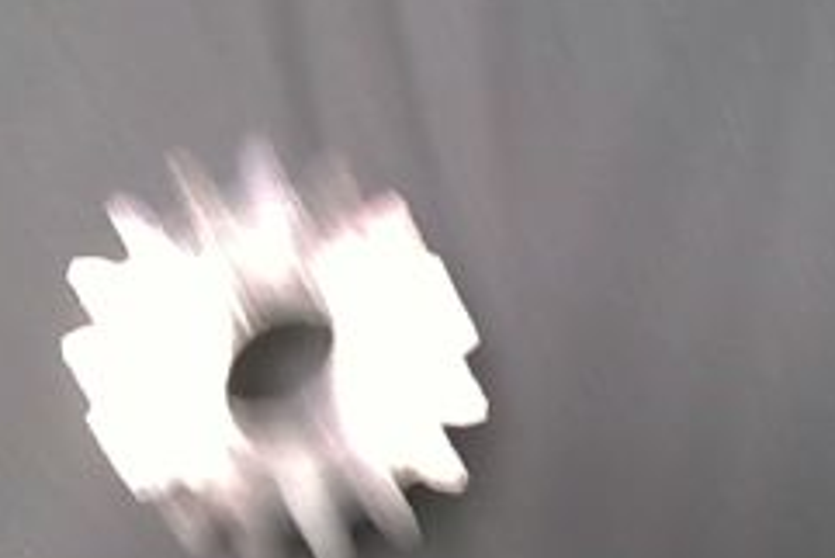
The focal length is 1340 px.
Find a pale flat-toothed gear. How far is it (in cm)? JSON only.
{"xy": [268, 434], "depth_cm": 16.5}
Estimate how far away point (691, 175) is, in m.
0.180
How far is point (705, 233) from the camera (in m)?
0.180
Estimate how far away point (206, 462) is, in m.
0.162
